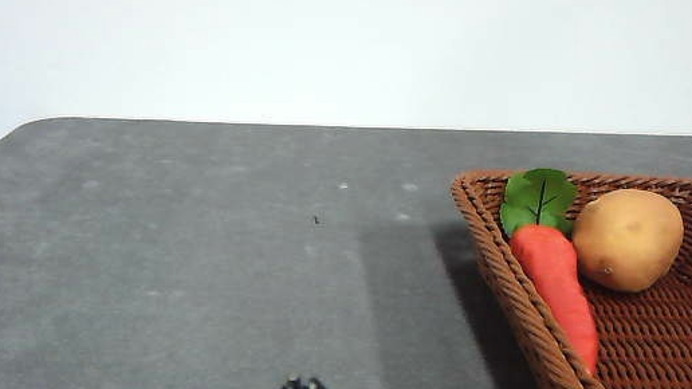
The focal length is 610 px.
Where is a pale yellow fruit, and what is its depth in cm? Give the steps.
Location: (629, 234)
Opposite edges: (614, 289), (638, 191)
Apparent size = sqrt((638 - 614)^2 + (289 - 191)^2) = 101 px
Actual size: about 6.9 cm
Depth = focal length * actual size / apparent size = 610 * 6.9 / 101 = 41.7 cm
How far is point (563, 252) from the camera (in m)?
0.384
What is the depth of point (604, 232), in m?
0.387
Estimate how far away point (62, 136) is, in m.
0.698
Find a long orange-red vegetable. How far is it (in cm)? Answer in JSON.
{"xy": [545, 254], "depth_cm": 38.2}
